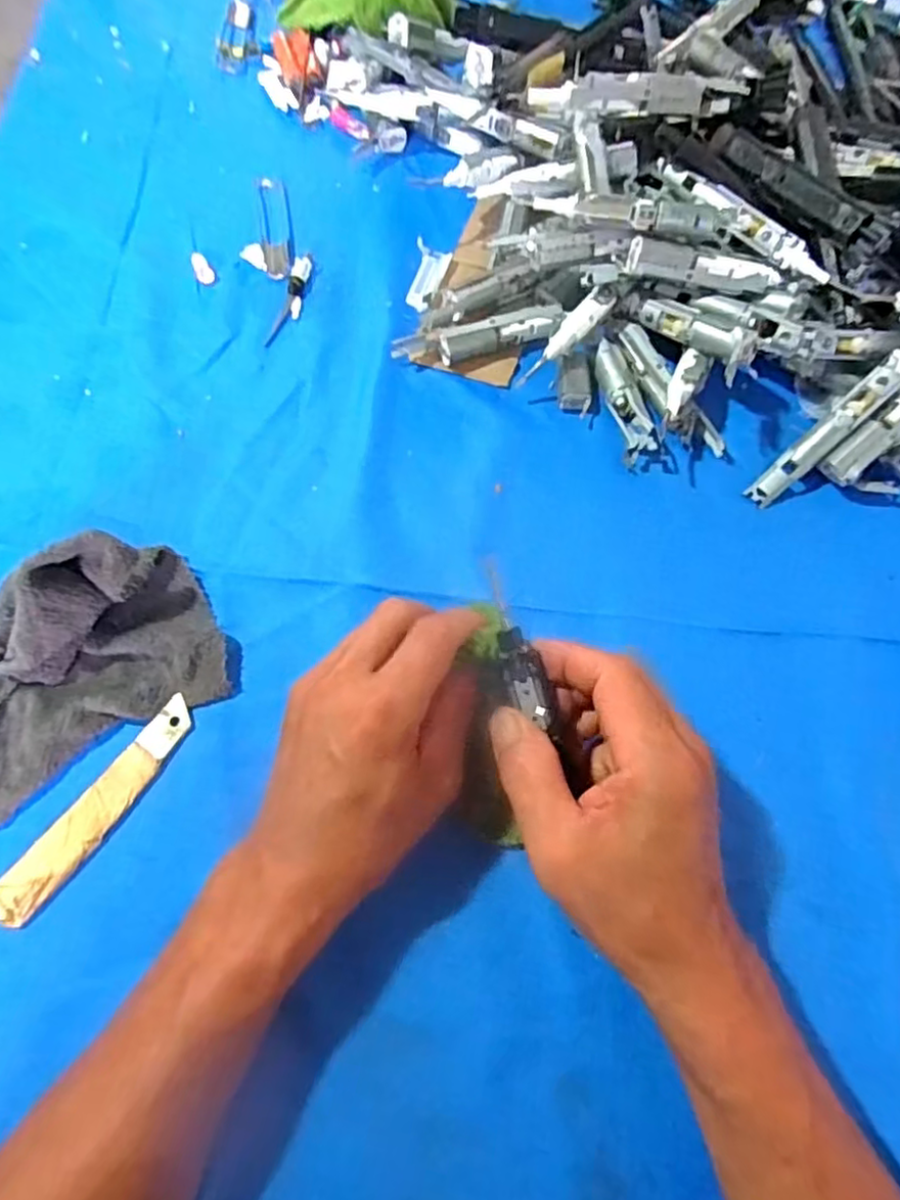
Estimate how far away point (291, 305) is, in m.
0.44
